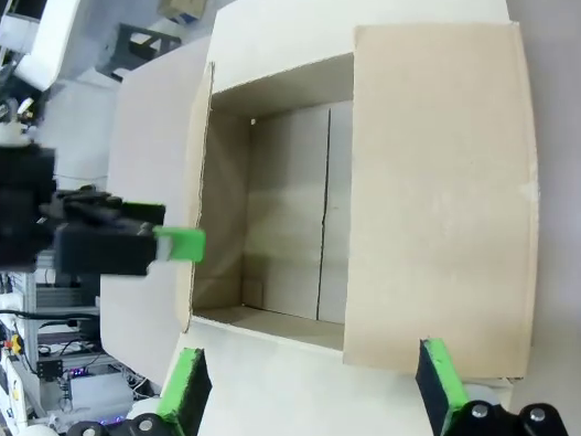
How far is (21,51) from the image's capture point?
352.1 centimetres

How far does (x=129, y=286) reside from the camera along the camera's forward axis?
697 mm

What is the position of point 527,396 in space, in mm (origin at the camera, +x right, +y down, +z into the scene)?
(214, 158, 289)

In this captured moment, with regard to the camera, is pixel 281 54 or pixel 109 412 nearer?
pixel 281 54

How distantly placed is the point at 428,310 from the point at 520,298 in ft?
0.199

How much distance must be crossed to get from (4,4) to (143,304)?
6.000 meters

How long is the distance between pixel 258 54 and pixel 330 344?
11.49 inches

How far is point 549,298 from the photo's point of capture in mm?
290

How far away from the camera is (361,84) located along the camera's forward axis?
0.268 meters

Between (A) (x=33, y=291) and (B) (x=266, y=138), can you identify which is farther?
(A) (x=33, y=291)

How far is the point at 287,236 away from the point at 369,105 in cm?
23.2

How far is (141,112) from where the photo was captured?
2.350 ft

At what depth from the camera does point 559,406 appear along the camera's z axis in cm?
26.8

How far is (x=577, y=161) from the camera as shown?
282 mm

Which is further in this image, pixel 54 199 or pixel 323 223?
pixel 323 223

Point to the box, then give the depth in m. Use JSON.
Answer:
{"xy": [284, 222], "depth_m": 0.469}

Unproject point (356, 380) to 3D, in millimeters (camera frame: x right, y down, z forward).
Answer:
(51, 124, 286)

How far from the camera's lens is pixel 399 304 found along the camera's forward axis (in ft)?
0.801
